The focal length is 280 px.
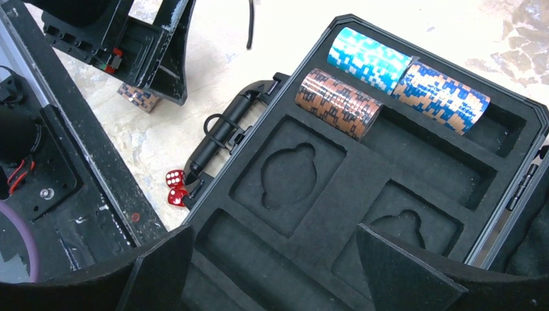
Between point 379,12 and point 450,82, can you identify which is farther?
point 379,12

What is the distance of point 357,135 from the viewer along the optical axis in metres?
0.238

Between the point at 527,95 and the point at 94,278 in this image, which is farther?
the point at 527,95

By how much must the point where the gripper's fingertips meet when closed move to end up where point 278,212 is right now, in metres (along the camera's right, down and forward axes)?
(0.001, 0.011, 0.103)

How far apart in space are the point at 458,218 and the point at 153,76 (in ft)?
0.882

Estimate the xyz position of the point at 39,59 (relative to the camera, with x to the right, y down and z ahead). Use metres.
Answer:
(-0.342, -0.141, 0.395)

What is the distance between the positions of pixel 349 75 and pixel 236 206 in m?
0.157

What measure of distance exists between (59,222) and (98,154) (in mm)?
88

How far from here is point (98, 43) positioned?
21.3 cm

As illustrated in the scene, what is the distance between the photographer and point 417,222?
23.8 centimetres

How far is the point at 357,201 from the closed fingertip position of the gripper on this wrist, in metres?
0.108

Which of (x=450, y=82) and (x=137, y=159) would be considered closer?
(x=450, y=82)

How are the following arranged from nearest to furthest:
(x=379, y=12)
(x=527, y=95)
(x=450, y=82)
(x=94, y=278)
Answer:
(x=94, y=278) < (x=450, y=82) < (x=527, y=95) < (x=379, y=12)

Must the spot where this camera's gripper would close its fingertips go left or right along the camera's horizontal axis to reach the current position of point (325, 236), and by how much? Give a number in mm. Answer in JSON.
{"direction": "right", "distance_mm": 39}

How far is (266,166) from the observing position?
269 millimetres

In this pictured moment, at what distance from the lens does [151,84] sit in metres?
0.249

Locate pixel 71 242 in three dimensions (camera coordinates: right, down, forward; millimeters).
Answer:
(-234, 94, 312)

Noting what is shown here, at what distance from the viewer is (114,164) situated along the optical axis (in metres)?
0.337

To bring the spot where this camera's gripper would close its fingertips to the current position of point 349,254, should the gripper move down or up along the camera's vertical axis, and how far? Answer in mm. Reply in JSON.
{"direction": "down", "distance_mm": 42}

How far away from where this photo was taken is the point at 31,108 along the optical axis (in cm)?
36.2

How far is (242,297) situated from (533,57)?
37.4 cm

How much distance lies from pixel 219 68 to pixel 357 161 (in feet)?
0.680

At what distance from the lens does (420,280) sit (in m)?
0.082

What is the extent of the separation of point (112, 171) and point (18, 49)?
0.819ft

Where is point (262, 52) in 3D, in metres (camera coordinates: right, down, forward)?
(-0.021, -0.130, 0.340)

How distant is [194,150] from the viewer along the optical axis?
0.321 m

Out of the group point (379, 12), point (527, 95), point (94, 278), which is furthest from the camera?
point (379, 12)
